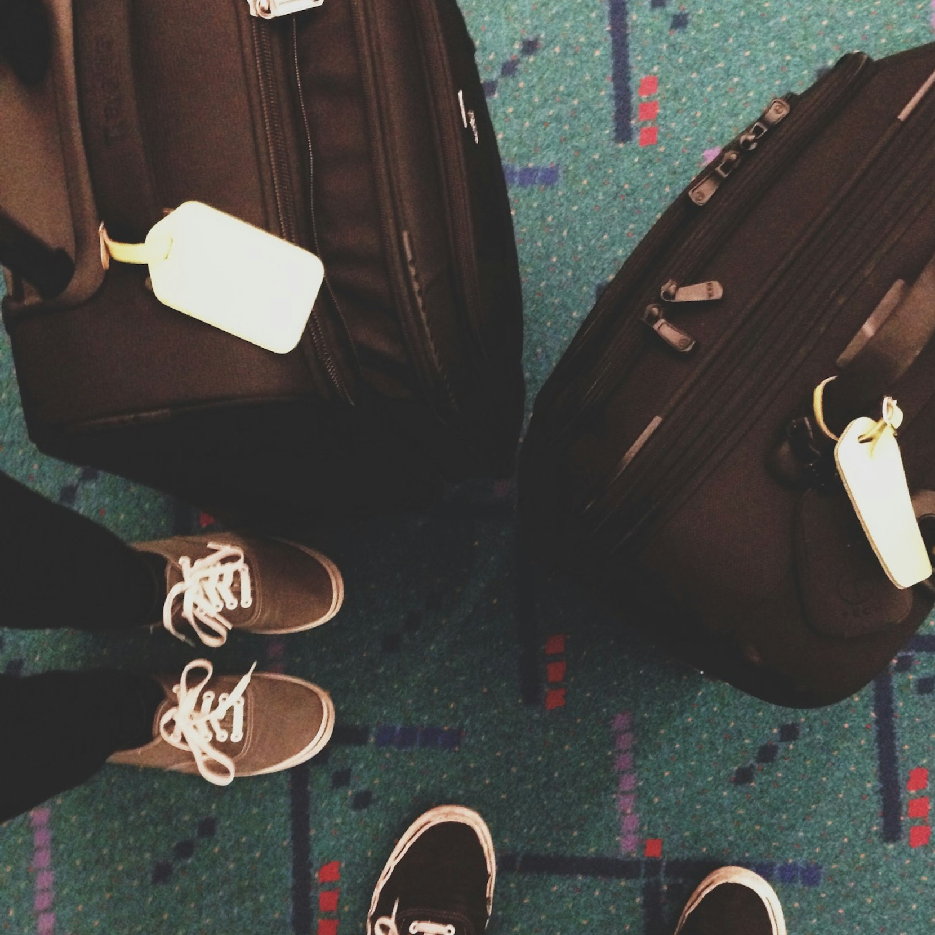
Query: What's the actual width across the sneaker near <235, 724> (mm)?
Result: 88
